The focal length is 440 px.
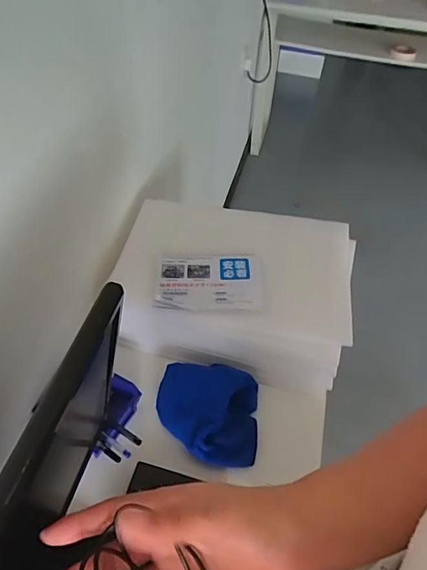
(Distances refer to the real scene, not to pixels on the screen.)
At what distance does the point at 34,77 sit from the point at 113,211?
0.260 m

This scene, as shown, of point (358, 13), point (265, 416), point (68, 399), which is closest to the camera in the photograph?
point (68, 399)

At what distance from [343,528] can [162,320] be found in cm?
44.6

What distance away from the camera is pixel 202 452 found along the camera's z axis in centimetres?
60.1

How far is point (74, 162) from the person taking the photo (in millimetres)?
770

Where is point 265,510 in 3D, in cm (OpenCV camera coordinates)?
(3.0, 13.2, 26.1)

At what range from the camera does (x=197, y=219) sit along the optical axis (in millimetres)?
797

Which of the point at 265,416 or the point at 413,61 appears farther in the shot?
the point at 413,61

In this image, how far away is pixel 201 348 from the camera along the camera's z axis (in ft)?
2.257

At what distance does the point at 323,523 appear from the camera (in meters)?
0.263

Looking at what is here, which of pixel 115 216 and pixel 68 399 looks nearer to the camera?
pixel 68 399

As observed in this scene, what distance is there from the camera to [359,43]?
5.120 feet

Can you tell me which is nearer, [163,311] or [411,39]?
[163,311]

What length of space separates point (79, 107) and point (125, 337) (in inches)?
15.22

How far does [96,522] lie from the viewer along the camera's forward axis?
0.285m

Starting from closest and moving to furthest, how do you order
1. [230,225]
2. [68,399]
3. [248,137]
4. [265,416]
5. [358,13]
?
[68,399] < [265,416] < [230,225] < [358,13] < [248,137]

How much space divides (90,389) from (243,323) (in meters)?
0.239

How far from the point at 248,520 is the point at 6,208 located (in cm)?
72.8

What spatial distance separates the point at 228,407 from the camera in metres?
0.633

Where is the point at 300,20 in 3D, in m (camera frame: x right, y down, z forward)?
(0.312, -0.944, 1.576)

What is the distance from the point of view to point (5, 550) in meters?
0.514

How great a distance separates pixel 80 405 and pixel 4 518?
15.8cm

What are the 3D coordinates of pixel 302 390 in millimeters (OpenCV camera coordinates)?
(137, 162, 681)
